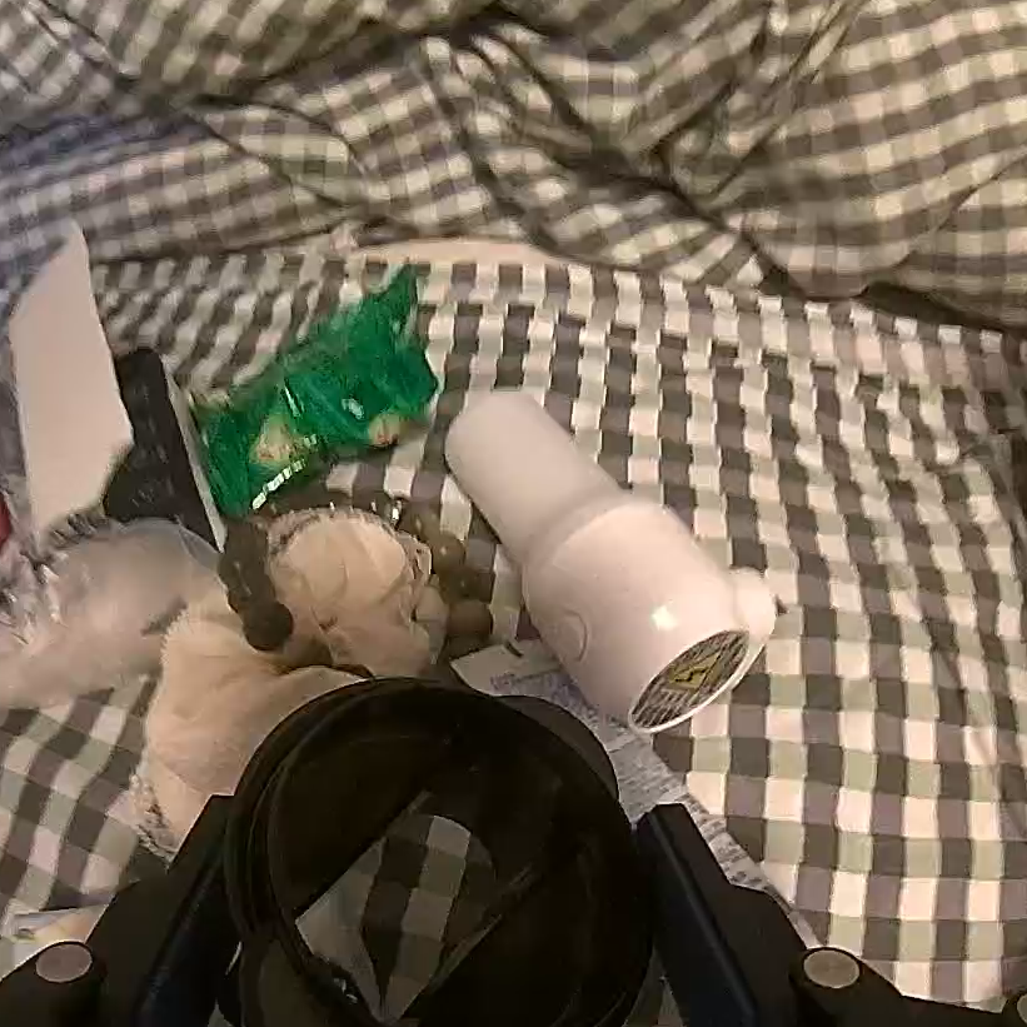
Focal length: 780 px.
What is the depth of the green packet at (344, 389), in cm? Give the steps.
Real size ≈ 7.5 cm
Opposite edges: (206, 477), (422, 341)
Size in pixels = √((422 − 206)² + (477 − 341)²) = 255 px
Depth = focal length × real size / size in pixels = 780 × 7.5 / 255 = 22.9 cm
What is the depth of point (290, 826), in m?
0.11
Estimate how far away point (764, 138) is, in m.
0.22
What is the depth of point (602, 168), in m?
0.27
